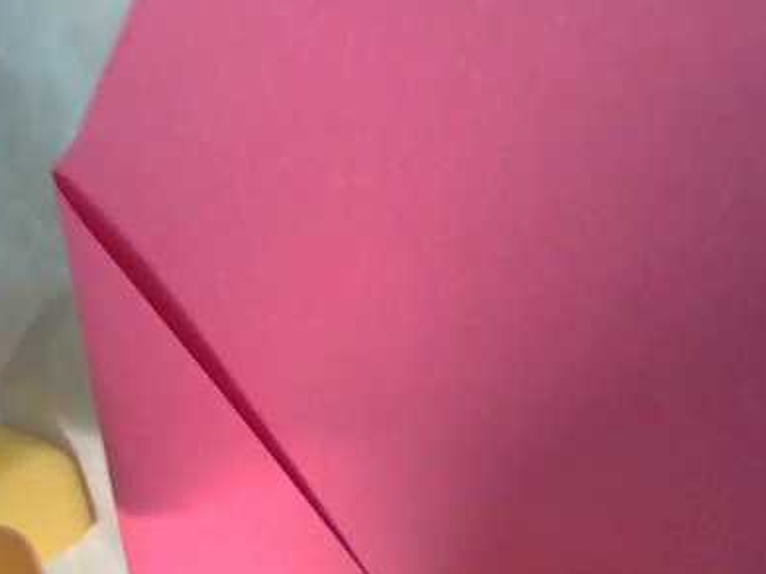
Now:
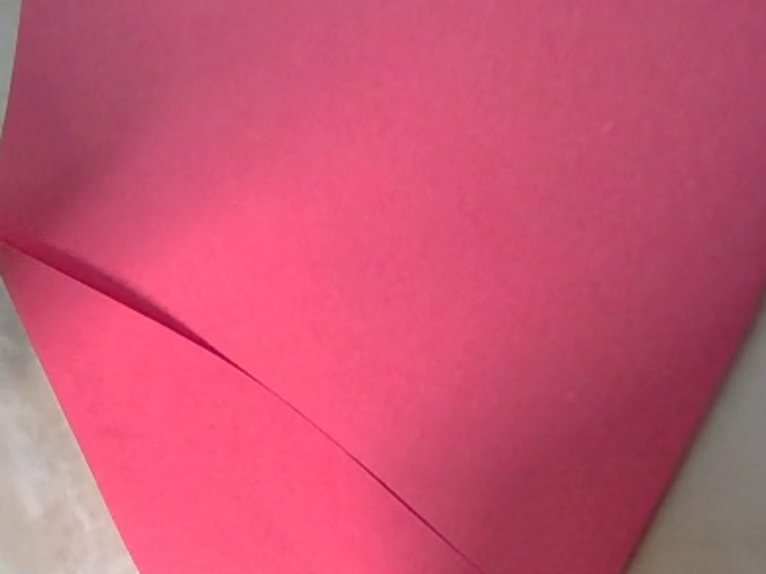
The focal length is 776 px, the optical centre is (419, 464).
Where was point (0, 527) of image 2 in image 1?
out of view
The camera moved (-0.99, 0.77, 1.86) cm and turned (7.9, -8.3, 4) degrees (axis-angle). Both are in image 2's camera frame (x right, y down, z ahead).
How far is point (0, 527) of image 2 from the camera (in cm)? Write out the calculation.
Same point in image 1: out of view, so can't triangulate
Estimated depth: about 19.1 cm
